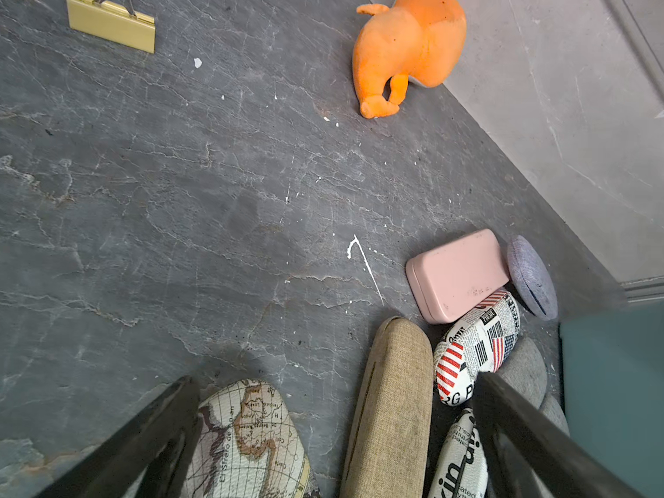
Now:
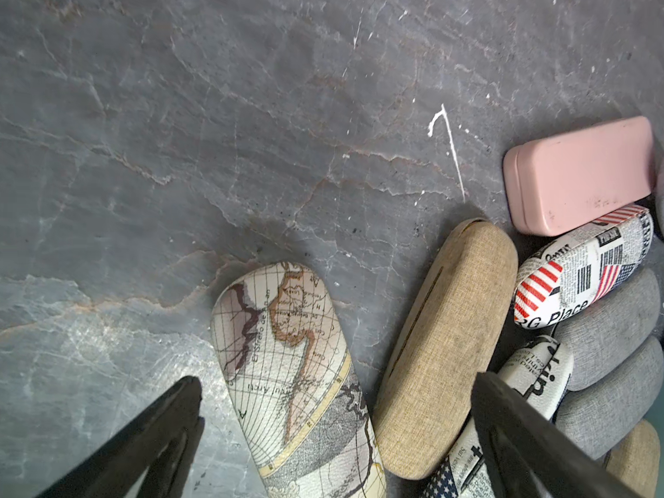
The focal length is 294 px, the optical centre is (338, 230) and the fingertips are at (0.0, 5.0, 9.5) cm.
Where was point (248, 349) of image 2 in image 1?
[215, 470]
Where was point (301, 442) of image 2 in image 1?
out of view
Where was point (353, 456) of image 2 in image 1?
out of view
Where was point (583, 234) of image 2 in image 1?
[471, 317]
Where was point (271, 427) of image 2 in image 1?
out of view
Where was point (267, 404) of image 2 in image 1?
out of view
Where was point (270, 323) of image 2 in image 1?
[235, 438]
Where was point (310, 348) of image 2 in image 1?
[272, 458]
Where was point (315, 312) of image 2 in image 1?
[274, 420]
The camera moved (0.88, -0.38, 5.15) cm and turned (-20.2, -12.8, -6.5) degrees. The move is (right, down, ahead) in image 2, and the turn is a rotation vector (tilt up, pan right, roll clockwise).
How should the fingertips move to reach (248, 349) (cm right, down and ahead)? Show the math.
Match in image 1: (215, 470)
Lens distortion: small
Without the rotation = (215, 470) rotated by (20.2, 12.8, 6.5) degrees = (286, 315)
Disparity in x = 286 − 248 = 38 px
Pixels from centre = 286 − 338 = -52 px
Depth = (focal length × move right − pixels from centre × move ahead) / disparity = (294 × 0.88 − (-52) × 5.15) / 38 = (258.72 − (-267.8)) / 38 = 526.52 / 38 = 13.9 cm
Right of the camera ≈ -4.3 cm
Down from the camera ≈ 5.3 cm
Offset = (right, down, depth) − fingertips = (-4.3, 5.3, 13.9) − (0.0, 5.0, 9.5) = (-4.3, 0.3, 4.4) cm
Between the fingers? no
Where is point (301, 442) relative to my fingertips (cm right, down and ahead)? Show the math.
Match in image 1: out of view, so can't triangulate
Depth by eye ≈ 14.7 cm
Right of the camera ≈ -1.8 cm
Down from the camera ≈ 9.9 cm
Offset = (right, down, depth) − fingertips = (-1.8, 9.9, 14.7) − (0.0, 5.0, 9.5) = (-1.8, 4.9, 5.2) cm
Between the fingers? no
